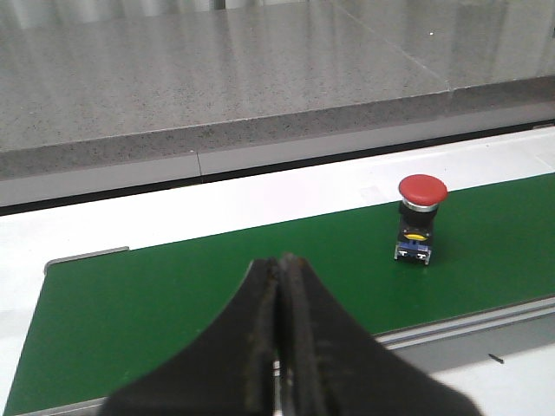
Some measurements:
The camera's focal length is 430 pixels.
[request] Pixel (71, 390) closer than pixel (494, 144)? Reply YES or NO.
[reply] YES
[request] Measured from the camera, is pixel (541, 123) farther than pixel (53, 188)? Reply YES or NO.
[reply] YES
[request] the depth at pixel (170, 306)? Round it.
[reply] In camera coordinates, pixel (170, 306) has a depth of 14 inches.
[request] Where along the depth axis is pixel (473, 39), counting from the camera? Round it.
[reply] Pixel (473, 39) sits 31 inches from the camera.
[request] Depth reading at pixel (59, 73)? Round it.
[reply] From where the picture was taken, pixel (59, 73) is about 30 inches away.
[request] I'd like to know the distance between pixel (59, 73) and pixel (494, 144). Round it.
[reply] Measured in 3D, the distance from pixel (59, 73) to pixel (494, 144) is 29 inches.
